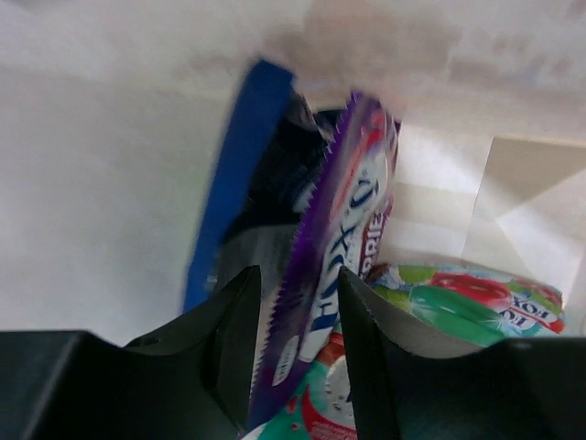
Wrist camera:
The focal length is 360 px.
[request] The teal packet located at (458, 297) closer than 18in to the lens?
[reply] yes
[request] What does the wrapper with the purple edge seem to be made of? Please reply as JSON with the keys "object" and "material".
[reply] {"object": "purple-edged wrapper", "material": "thin, shiny plastic or foil film"}
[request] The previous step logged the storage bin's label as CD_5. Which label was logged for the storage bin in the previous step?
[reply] CD_5
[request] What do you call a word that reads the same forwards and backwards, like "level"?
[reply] A palindrome
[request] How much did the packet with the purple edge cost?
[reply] I can't tell its price from the photo.
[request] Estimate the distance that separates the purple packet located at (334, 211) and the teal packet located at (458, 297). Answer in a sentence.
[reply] The distance is about 4.5in.
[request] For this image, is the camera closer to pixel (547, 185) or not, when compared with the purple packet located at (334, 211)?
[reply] no
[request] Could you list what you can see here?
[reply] I can see a purple-edged packet, a dark blue packet behind it, green packets with red patches, pale surfaces around them, and two black gripper fingers.
